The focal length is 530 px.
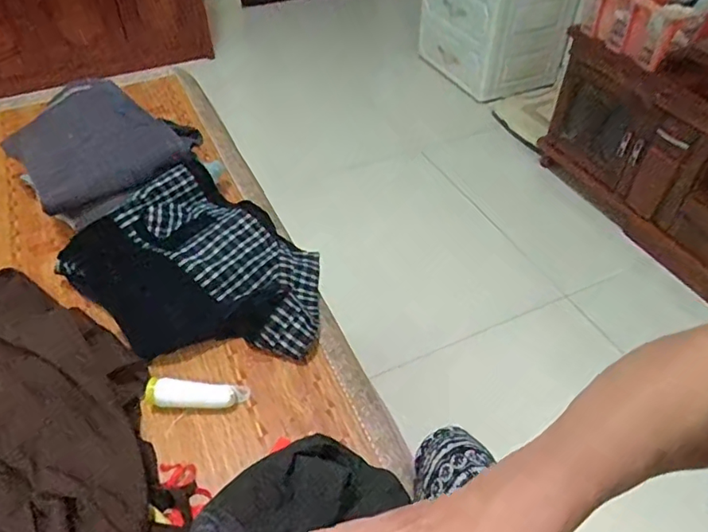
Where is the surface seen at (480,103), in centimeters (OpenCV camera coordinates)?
(49.8, -64.3, 209.2)

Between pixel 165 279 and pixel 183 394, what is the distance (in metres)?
0.20

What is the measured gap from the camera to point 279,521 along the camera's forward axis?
0.58 m

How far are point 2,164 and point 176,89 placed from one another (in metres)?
0.42

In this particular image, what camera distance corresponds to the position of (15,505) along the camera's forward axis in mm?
562

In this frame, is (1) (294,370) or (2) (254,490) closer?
(2) (254,490)

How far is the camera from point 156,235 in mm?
895

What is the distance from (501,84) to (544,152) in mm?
361

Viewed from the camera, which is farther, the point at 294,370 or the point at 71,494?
the point at 294,370

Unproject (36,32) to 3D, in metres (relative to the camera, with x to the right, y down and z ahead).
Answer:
(-1.075, -0.792, 1.796)

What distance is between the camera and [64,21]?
179.3cm

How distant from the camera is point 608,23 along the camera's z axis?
3.942 feet

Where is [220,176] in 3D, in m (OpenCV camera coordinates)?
(-0.278, -0.187, 1.105)

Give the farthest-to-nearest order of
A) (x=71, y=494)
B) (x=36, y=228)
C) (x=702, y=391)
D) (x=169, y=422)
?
(x=36, y=228) → (x=169, y=422) → (x=71, y=494) → (x=702, y=391)

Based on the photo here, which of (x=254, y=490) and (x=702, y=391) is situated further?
(x=254, y=490)

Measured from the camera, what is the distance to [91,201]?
2.928 ft

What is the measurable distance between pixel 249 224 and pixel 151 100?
2.048 ft

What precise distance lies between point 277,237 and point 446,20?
1.46 metres

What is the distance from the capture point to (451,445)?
66.6 cm

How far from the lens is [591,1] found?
125.0 cm

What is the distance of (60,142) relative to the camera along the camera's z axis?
0.94 meters

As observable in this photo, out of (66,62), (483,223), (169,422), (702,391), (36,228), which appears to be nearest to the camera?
(702,391)

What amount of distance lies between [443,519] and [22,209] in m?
1.05
